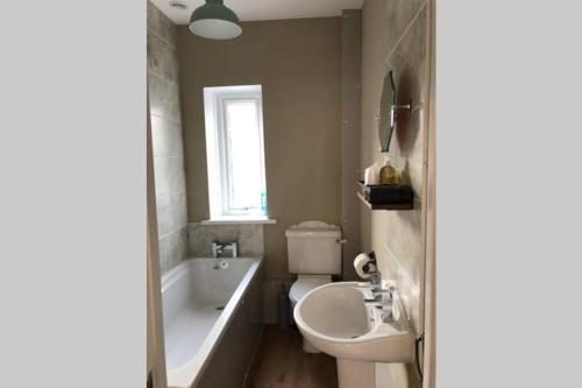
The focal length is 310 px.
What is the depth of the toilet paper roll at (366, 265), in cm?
159.4
